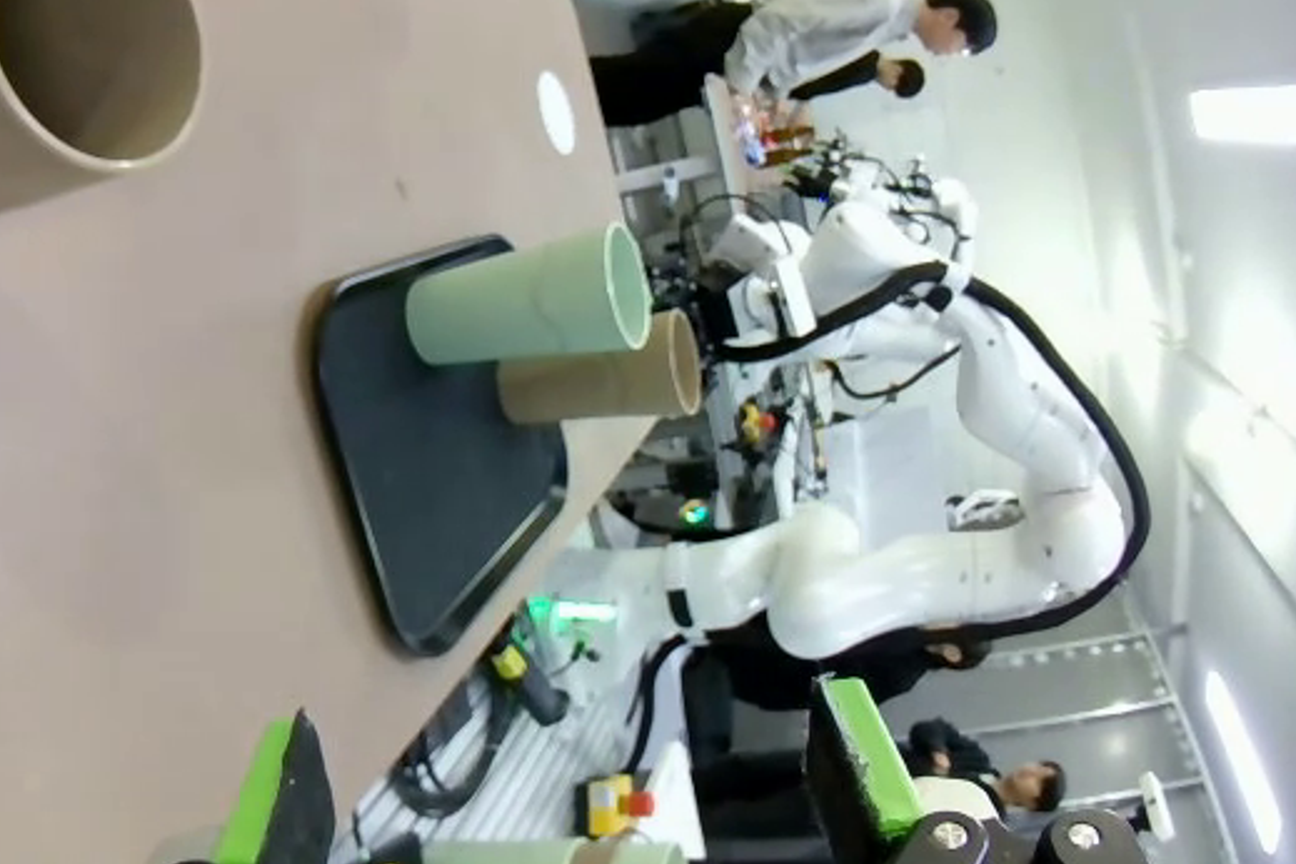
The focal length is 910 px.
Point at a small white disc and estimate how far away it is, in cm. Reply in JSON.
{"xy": [558, 111], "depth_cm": 101.9}
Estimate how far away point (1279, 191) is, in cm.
236.5
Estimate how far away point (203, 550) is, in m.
0.439
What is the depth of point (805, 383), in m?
2.922
